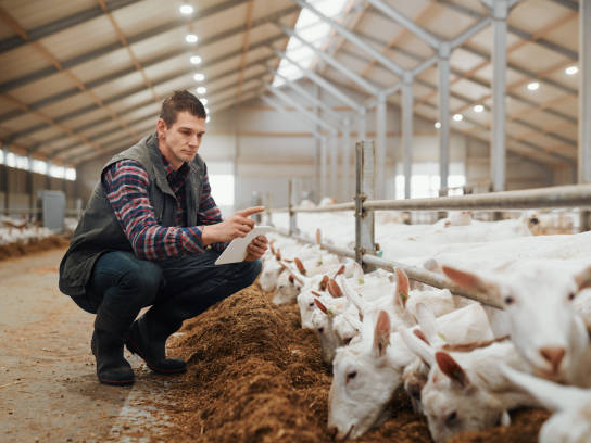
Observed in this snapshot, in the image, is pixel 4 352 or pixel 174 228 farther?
pixel 4 352

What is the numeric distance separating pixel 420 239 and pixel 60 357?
11.2 feet

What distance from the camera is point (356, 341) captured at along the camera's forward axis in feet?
6.28

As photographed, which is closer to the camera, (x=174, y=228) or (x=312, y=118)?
(x=174, y=228)

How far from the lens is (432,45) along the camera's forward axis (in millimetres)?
10743

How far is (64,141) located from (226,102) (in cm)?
721

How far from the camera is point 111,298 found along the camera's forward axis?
2.40 meters

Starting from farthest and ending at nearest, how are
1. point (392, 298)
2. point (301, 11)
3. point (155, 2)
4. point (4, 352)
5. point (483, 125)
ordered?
point (483, 125)
point (301, 11)
point (155, 2)
point (4, 352)
point (392, 298)

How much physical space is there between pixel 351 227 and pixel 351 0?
9.72 metres

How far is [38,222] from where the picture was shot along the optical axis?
50.3 feet

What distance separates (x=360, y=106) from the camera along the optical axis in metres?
17.3

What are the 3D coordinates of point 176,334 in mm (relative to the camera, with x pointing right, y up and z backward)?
(-876, -835, -3606)

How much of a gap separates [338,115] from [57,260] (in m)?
12.5

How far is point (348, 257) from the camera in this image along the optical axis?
3.97 meters

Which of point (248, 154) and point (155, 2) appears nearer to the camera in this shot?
point (155, 2)

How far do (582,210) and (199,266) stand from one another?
217 inches

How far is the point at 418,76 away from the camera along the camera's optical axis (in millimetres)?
18026

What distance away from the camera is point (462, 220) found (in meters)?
6.17

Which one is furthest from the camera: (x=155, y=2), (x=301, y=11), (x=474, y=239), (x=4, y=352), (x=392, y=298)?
(x=301, y=11)

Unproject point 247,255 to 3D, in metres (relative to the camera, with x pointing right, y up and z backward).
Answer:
(-0.26, -0.18, -2.64)

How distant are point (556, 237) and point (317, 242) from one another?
2449mm

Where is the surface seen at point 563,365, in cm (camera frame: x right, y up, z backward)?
(62, -33, -115)

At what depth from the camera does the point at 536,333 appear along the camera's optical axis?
45.8 inches
